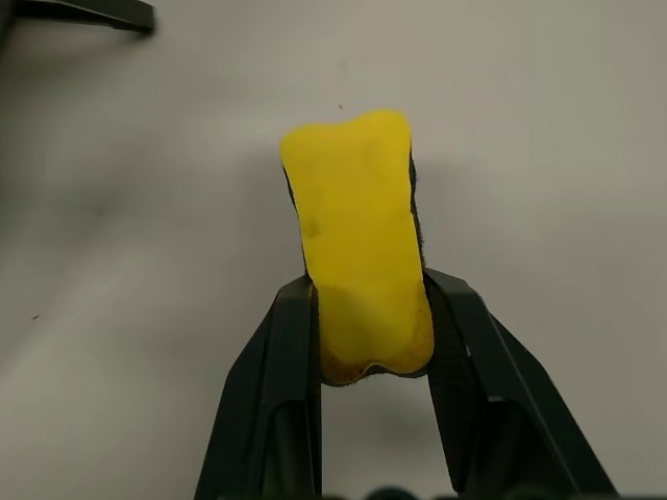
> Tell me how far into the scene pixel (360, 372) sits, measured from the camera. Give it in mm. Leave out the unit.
87
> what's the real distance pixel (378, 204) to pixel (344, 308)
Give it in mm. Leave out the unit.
26
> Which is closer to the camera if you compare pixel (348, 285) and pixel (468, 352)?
pixel (468, 352)
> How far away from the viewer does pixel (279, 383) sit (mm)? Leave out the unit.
64
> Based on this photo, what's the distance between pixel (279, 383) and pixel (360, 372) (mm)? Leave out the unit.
28
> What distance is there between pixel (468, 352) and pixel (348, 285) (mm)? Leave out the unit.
31
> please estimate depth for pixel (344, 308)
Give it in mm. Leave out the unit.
89
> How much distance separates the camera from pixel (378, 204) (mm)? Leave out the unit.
97
